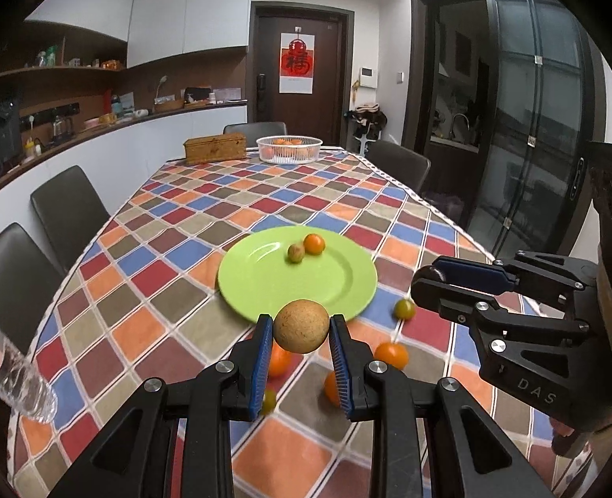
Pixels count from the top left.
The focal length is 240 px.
What's the spatial distance between point [459, 185] and the round tan fruit at [301, 326] in centimeters? 268.5
How much extra depth does point [459, 185] have over point [185, 192] in centimeters? 151.5
how far point [266, 231] from point [442, 95]
Report lengths in centimeters. 287.6
Tell me how far into the scene the round tan fruit at [301, 326] sits, measured from the camera. Report lengths in centimeters. 10.5
How much further from the camera does point [454, 187] appear to be than point [119, 208] in centimeters? 159.4
Say whether point [221, 307] is located less than 38 cm from the camera that shot this. Write 1 for yes and 0 for no. 1
